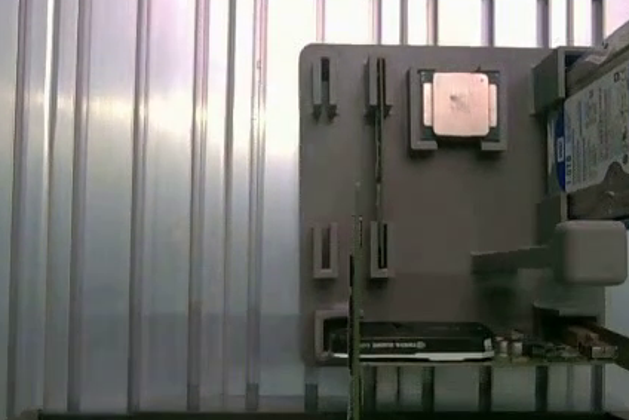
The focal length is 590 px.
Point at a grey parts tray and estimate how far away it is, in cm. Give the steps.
Location: (457, 196)
Edges: (301, 203), (536, 203)
Apparent span = 536 - 301 = 235 px
Actual span ≈ 16.0 cm
Depth = focal length * actual span / apparent span = 590 * 16.0 / 235 = 40.2 cm
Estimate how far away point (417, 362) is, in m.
0.320
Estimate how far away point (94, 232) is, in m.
0.392
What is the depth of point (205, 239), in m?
0.395
